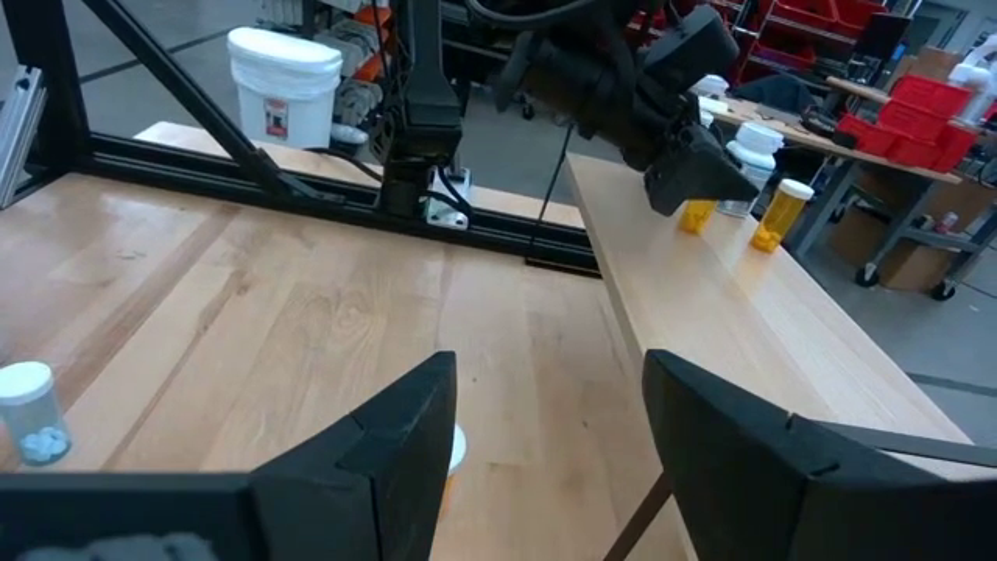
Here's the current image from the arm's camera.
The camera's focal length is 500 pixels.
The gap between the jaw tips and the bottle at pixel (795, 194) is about 39.8 cm.
